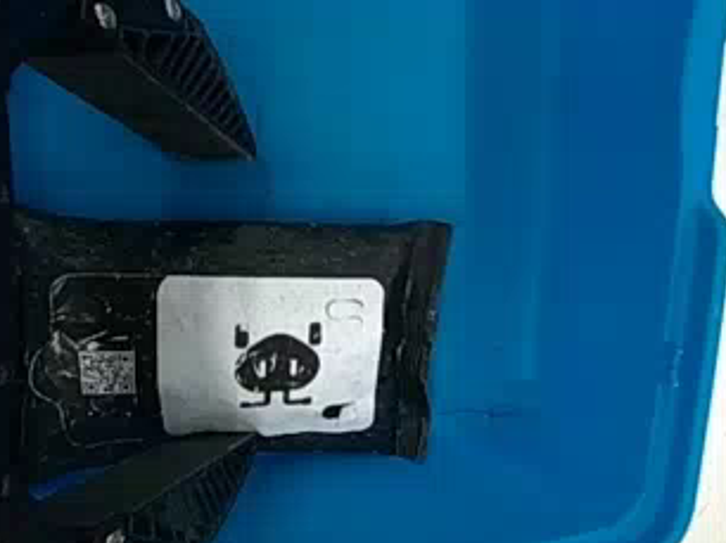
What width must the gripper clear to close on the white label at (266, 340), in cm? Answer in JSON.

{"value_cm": 6.6}

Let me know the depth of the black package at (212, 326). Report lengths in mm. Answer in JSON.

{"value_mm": 154}

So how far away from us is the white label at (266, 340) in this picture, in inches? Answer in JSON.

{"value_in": 6.3}

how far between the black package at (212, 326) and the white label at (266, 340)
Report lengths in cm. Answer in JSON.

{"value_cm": 1.6}

